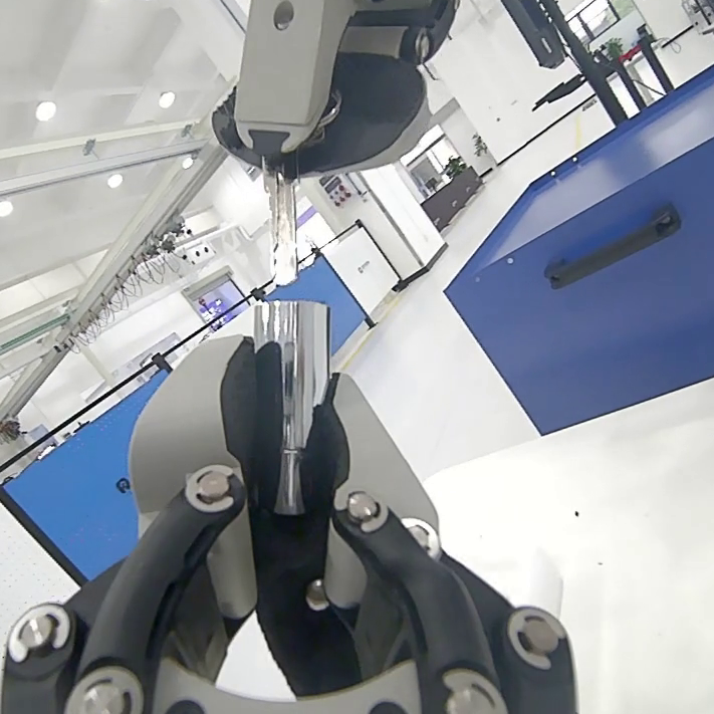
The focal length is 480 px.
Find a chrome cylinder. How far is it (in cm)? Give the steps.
Position in the image: (296, 328)
Endpoints: (291, 301), (295, 515)
Size in the image = sqrt((295 - 291)^2 + (515 - 301)^2) = 214 px
Physical size ≈ 5.1 cm
Depth = focal length * physical size / size in the image = 480 * 5.1 / 214 = 11.4 cm
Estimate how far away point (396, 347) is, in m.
4.293
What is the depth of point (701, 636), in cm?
29.7
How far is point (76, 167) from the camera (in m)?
5.072
